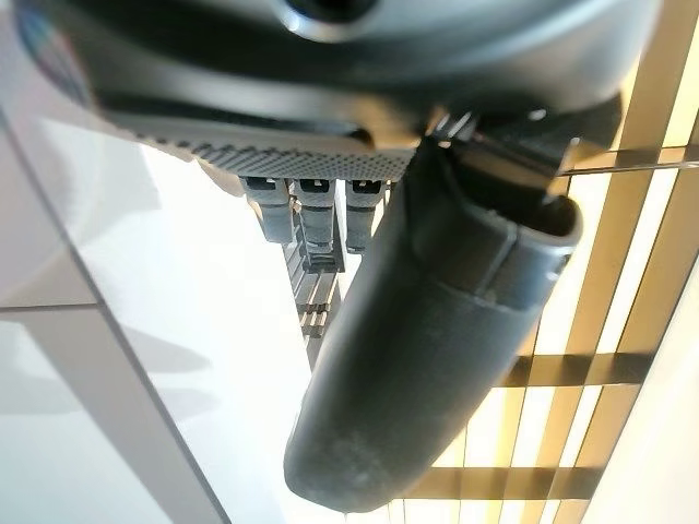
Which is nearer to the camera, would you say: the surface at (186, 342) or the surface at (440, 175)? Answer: The surface at (440, 175), I think.
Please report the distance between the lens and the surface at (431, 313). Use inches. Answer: Somewhere near 2.1 in.
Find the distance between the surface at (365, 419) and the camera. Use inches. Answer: 2.6 in or so.
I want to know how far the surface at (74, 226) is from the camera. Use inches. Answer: Depth: 4.8 in.
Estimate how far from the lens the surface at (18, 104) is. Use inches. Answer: Approximately 3.8 in.
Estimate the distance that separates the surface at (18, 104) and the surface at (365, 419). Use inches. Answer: Approximately 5.2 in.
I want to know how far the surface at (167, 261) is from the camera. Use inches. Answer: Close to 4.9 in.
